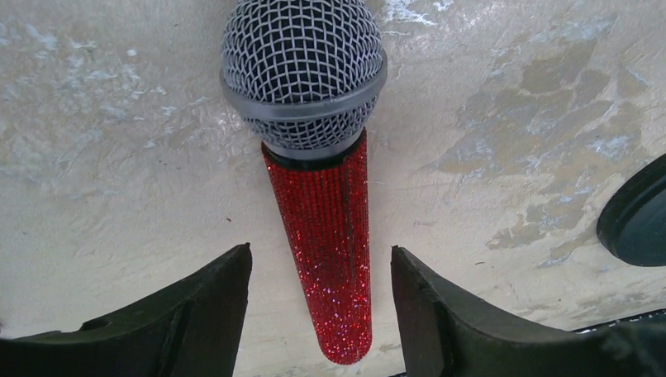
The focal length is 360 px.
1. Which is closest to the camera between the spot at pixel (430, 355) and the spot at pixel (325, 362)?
spot at pixel (430, 355)
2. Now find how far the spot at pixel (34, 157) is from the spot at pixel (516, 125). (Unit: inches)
8.6
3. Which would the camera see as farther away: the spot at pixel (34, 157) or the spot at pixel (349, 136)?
spot at pixel (34, 157)
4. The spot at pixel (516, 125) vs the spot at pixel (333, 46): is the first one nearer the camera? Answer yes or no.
no
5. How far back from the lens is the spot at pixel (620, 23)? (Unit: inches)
5.4
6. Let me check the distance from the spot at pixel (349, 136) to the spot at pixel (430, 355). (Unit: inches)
2.5
